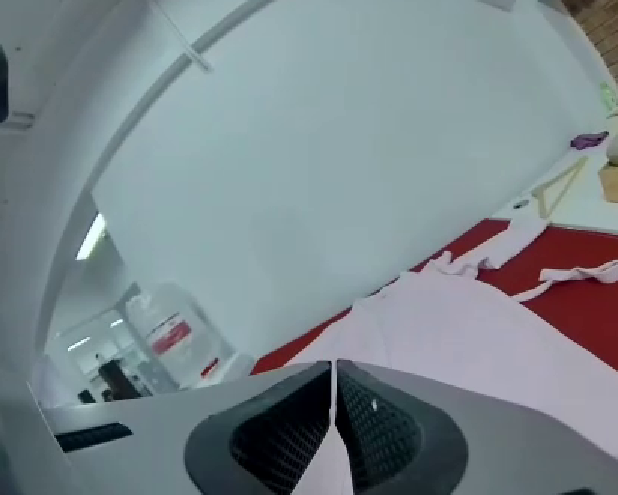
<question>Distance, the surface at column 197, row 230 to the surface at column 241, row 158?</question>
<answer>Approx. 37cm</answer>
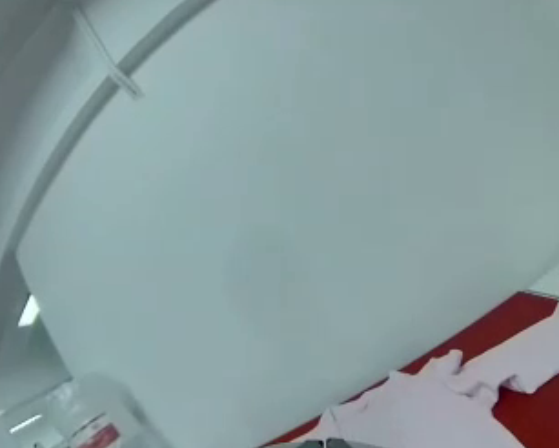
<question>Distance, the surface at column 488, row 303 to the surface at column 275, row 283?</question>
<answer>Approx. 57cm</answer>
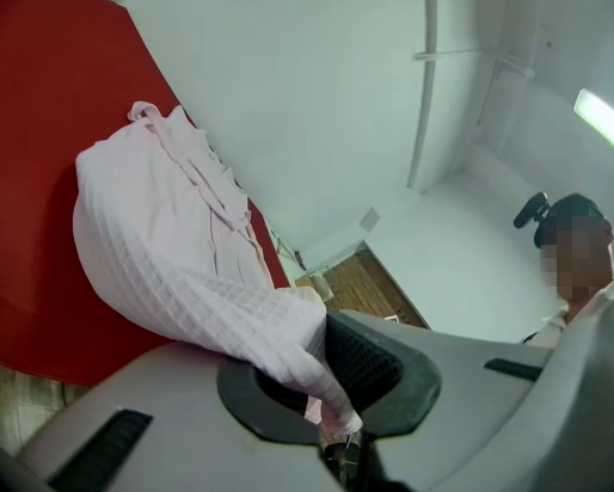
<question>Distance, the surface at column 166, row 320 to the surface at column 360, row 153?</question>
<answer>Approx. 125cm</answer>
